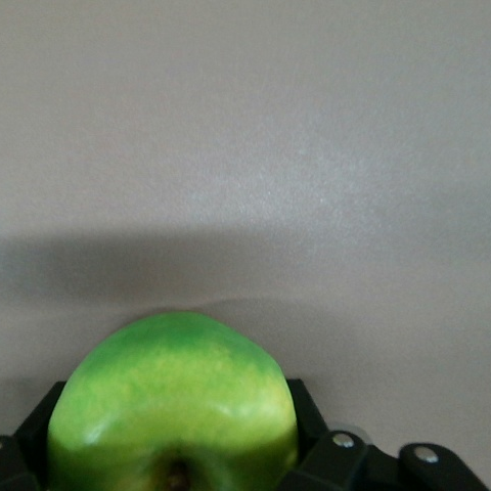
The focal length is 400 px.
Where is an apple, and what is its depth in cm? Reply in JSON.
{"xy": [177, 404], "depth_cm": 10.7}
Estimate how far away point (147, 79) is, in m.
0.159
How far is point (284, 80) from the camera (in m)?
0.159
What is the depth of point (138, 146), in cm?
16.1
